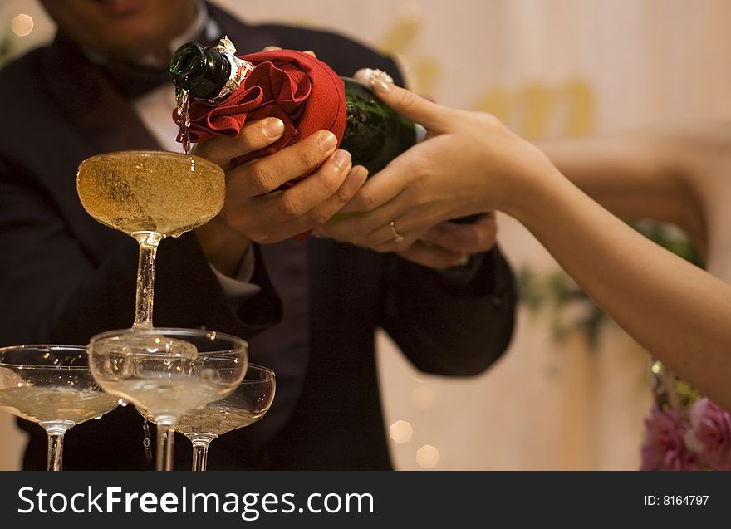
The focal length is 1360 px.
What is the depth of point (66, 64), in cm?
133.2
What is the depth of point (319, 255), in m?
1.37
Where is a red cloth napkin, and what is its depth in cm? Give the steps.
Position in the image: (276, 98)
Endpoints: (178, 138), (344, 85)
Span in the image = √((344 - 178)² + (138 - 85)²) = 174 px
Physical span ≈ 11.8 cm
Depth = focal length × physical span / span in the image = 1360 × 11.8 / 174 = 92.2 cm
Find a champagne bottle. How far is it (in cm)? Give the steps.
Position in the image: (362, 106)
Endpoints: (173, 56), (414, 144)
Span in the image = √((414 - 173)² + (144 - 56)²) = 257 px
Physical span ≈ 19.2 cm
Depth = focal length × physical span / span in the image = 1360 × 19.2 / 257 = 101.6 cm
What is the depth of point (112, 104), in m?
1.29
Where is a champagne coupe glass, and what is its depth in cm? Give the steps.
Position in the image: (149, 203)
Endpoints: (136, 326), (156, 152)
Span in the image = √((156 - 136)² + (326 - 152)²) = 175 px
Physical span ≈ 11.0 cm
Depth = focal length × physical span / span in the image = 1360 × 11.0 / 175 = 85.5 cm
